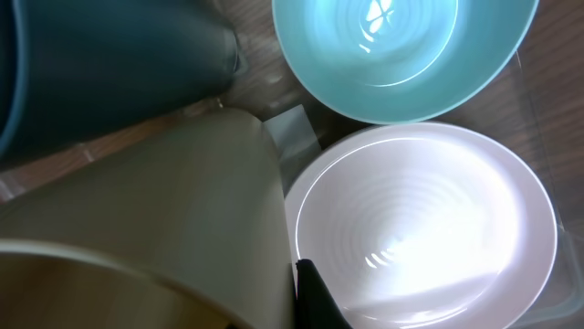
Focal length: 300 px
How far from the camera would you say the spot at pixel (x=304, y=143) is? 23.4 centimetres
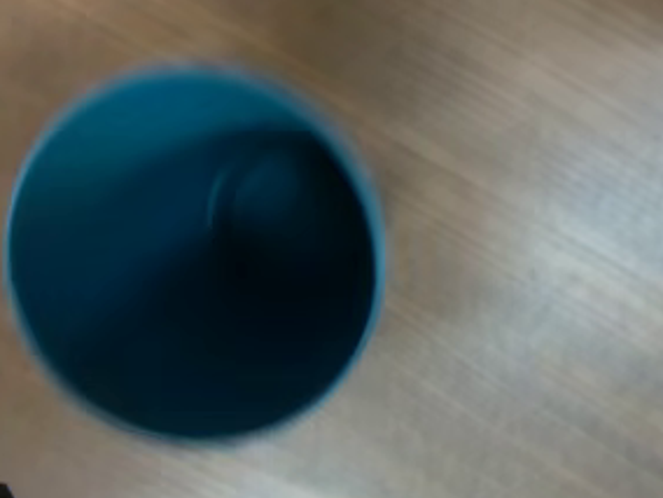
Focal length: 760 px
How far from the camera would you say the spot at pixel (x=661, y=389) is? 32.9 centimetres
